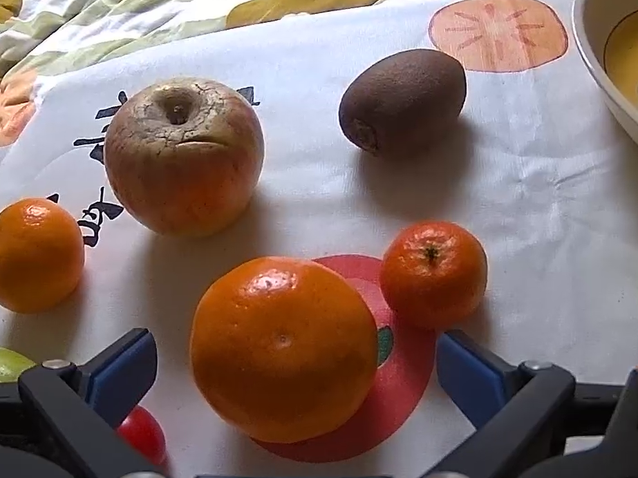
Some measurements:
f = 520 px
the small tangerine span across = 3.9 centimetres
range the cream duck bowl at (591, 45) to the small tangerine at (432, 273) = 14.7 centimetres
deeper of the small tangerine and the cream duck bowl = the cream duck bowl
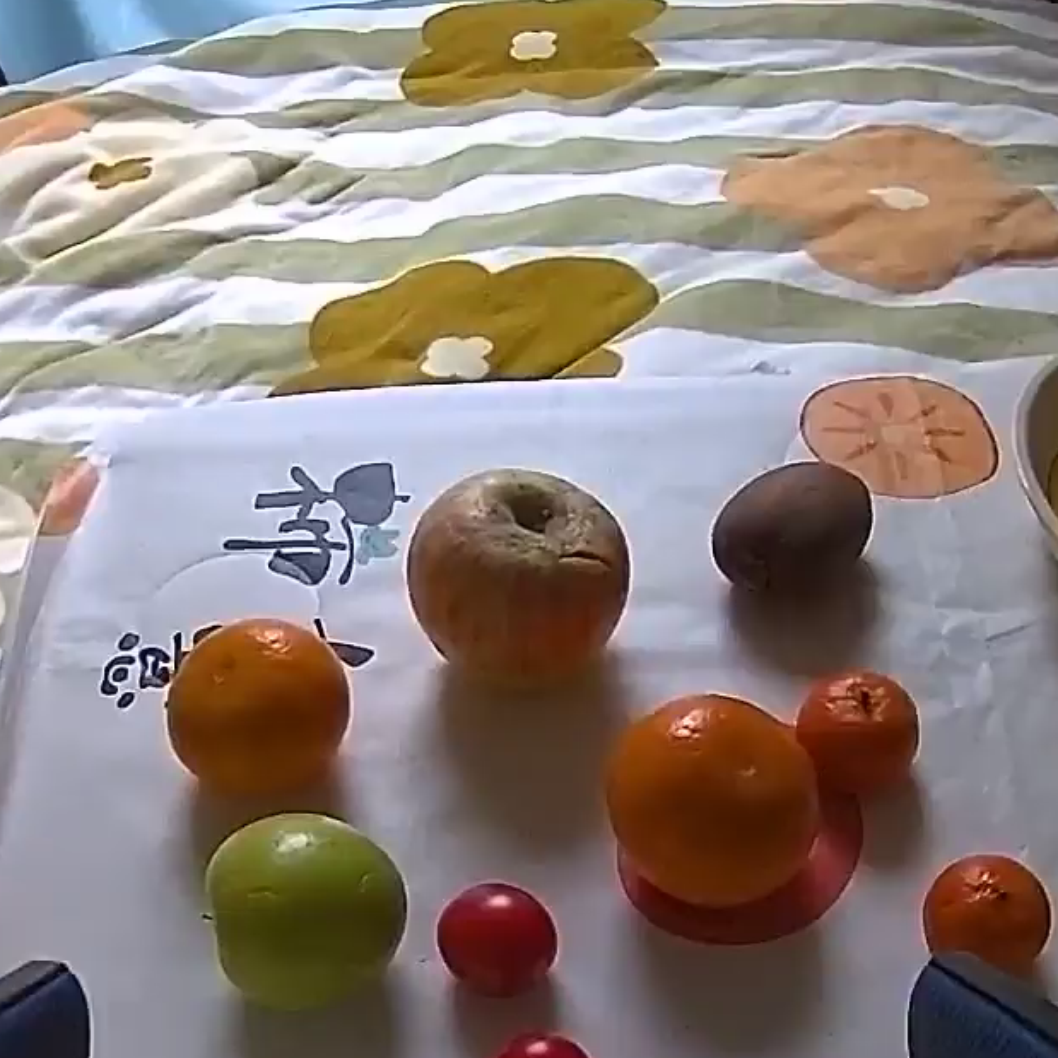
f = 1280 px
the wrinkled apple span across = 7.1 centimetres
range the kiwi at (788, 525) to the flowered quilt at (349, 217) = 76.1 centimetres
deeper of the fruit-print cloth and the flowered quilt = the flowered quilt
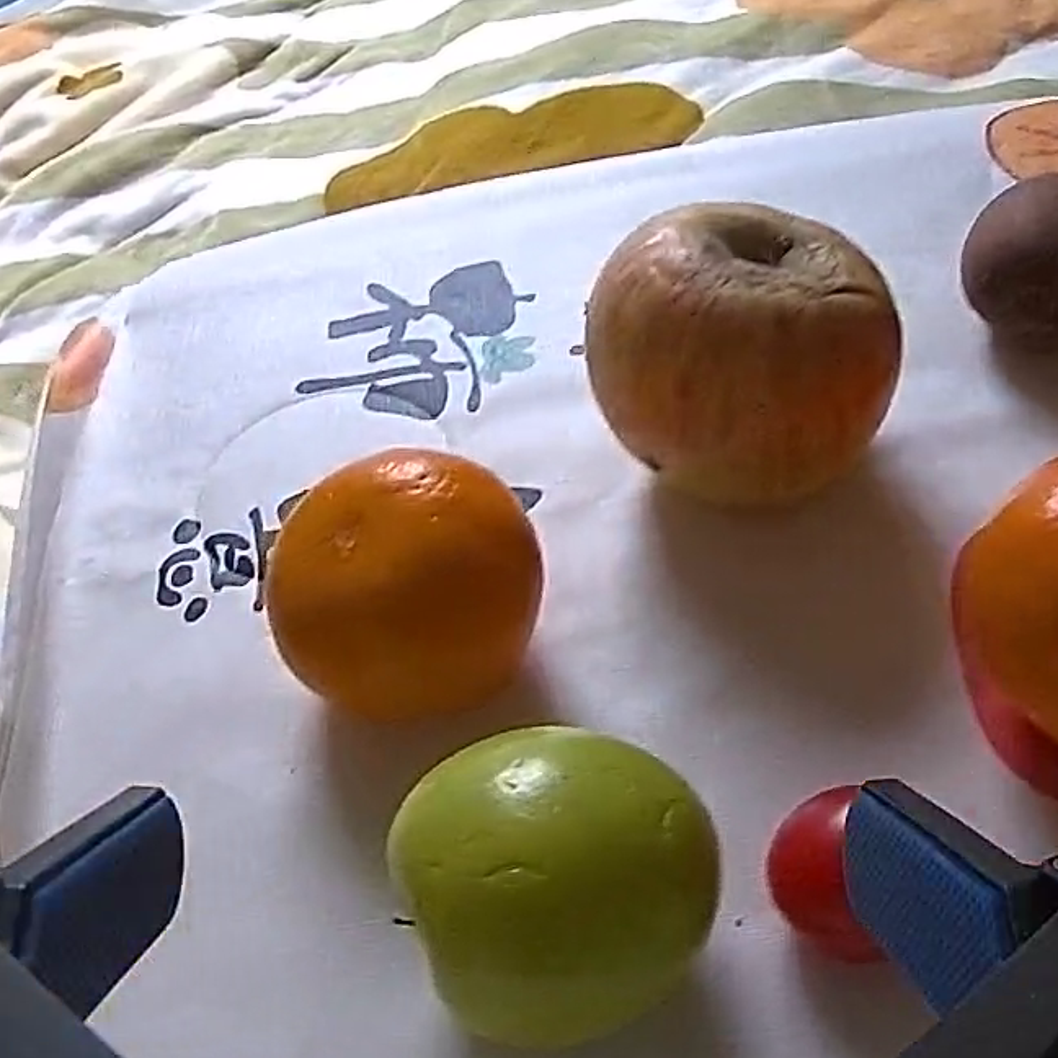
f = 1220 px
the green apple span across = 5.0 centimetres
